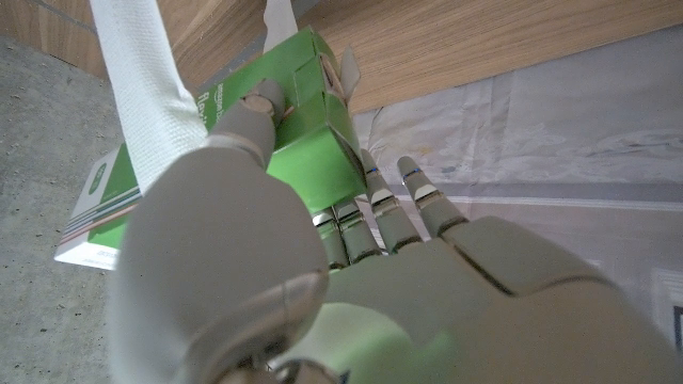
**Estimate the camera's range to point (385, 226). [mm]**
113 mm

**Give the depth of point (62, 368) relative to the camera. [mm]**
575 mm

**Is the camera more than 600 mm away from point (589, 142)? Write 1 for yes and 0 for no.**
0

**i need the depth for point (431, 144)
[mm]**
437 mm

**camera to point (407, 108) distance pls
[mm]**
498 mm

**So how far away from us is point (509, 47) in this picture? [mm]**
345 mm

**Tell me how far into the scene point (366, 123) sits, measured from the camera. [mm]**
564 mm

